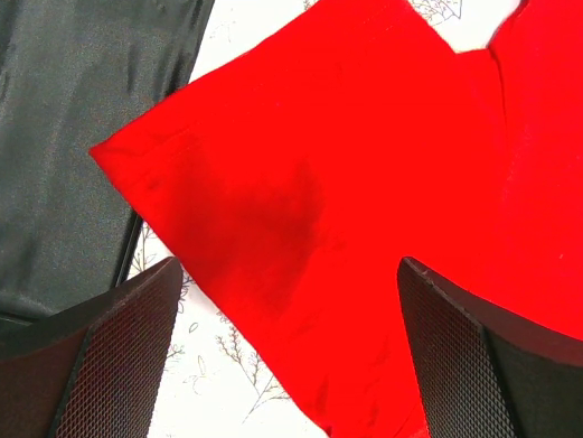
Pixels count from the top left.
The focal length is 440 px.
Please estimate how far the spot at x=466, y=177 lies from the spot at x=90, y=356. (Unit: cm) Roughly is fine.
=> about 16 centimeters
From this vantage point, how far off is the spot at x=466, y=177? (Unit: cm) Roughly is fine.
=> about 19 centimeters
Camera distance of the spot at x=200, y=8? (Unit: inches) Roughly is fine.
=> about 7 inches
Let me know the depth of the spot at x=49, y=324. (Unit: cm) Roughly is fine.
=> about 9 centimeters
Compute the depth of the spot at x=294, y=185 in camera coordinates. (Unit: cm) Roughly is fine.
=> about 18 centimeters
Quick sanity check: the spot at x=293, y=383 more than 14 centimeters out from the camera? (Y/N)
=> Y
